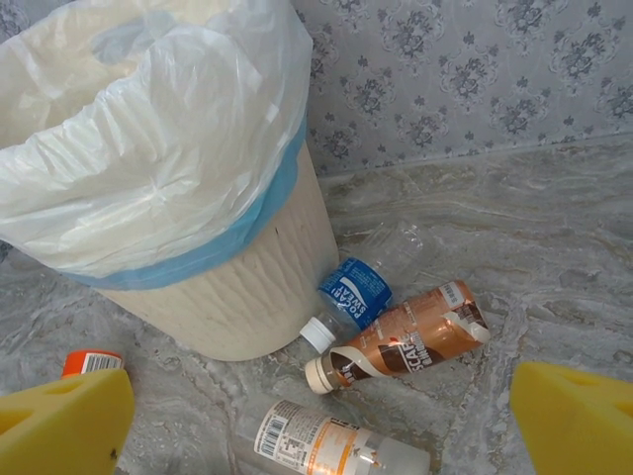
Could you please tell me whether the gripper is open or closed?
It is open.
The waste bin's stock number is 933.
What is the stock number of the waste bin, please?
933
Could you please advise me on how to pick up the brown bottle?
Grip it gently around the middle of its body so that the plastic isn't crushed.
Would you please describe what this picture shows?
A lined waste bin stands on a marbled surface by a patterned wall, with several plastic bottles lying around it and yellow gripper fingers at the lower edges.
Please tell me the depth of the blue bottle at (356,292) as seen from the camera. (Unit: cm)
35.6 cm.
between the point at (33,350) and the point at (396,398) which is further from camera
The point at (33,350).
